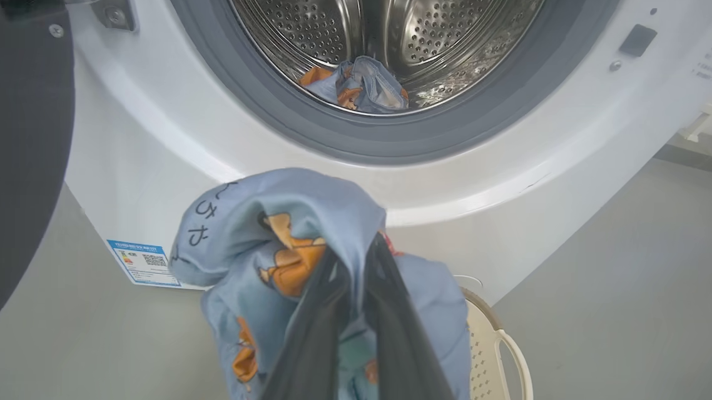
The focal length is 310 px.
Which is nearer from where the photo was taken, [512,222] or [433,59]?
[512,222]

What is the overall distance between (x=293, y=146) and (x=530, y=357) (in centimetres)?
48.4

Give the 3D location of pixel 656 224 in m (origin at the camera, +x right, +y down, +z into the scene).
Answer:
(0.831, 0.068, 0.786)

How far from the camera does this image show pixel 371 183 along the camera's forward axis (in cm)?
32.3

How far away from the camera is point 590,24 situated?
0.207 metres

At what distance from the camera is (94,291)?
44.0cm

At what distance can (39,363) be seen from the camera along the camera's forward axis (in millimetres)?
370

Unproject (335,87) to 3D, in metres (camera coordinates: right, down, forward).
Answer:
(-0.023, -0.126, 0.335)

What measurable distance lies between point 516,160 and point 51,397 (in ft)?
1.944

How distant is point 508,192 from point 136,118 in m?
0.354

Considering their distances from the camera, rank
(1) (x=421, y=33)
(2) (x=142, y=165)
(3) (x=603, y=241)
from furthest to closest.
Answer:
(3) (x=603, y=241) → (1) (x=421, y=33) → (2) (x=142, y=165)

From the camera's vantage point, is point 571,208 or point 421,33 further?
point 421,33

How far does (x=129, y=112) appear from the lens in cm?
23.8

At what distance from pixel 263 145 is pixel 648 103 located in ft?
1.122

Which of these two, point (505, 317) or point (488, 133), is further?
point (505, 317)

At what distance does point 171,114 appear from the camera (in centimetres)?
25.5

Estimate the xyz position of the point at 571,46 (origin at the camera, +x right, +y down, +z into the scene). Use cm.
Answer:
(16.8, -11.9, 22.0)

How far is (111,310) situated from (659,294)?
1008 millimetres

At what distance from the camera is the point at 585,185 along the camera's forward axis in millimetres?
308

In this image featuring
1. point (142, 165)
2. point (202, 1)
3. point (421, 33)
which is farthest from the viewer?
point (421, 33)

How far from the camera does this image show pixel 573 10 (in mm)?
212

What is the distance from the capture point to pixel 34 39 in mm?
151

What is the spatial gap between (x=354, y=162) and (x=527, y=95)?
16.7cm
